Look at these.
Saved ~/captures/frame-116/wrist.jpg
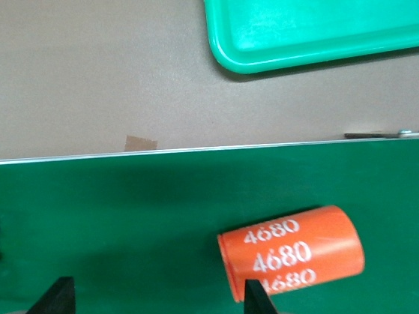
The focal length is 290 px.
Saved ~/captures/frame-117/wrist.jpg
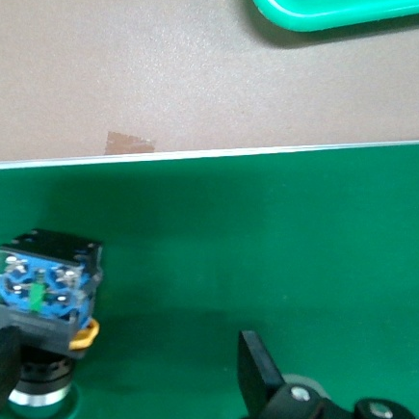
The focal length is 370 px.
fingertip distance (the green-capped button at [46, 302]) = 4.3 cm
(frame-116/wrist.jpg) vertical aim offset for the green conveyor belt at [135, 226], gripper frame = up by 2.2 cm
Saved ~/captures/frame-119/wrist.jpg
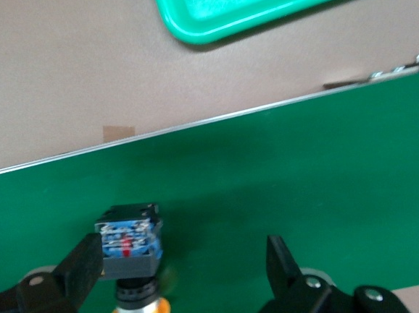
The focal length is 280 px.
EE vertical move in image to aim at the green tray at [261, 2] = up
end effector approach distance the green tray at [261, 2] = 8.2 cm
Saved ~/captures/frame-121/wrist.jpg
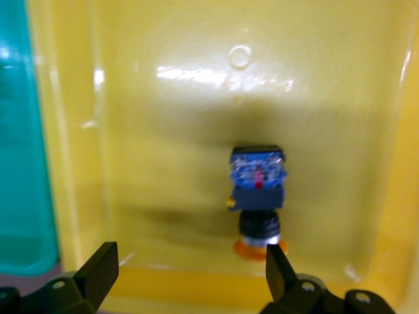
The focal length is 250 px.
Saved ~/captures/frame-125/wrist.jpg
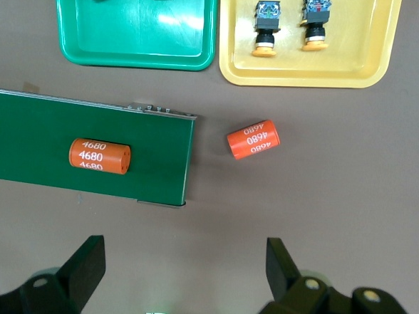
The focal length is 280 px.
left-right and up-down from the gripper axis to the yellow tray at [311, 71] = right by 19.0 cm; up by 14.6 cm
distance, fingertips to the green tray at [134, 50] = 38.7 cm
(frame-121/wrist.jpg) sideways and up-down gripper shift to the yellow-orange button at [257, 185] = right by 4.1 cm; up by 4.1 cm
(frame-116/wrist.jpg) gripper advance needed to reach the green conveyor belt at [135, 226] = 4.9 cm
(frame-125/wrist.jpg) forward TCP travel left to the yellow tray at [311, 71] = 31.1 cm
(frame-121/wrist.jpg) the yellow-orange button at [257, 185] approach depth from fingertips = 0.6 cm
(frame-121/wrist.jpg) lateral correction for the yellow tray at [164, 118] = left by 2.4 cm
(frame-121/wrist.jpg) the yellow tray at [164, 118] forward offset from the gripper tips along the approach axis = 3.5 cm
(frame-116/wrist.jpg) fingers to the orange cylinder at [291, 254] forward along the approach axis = 1.5 cm
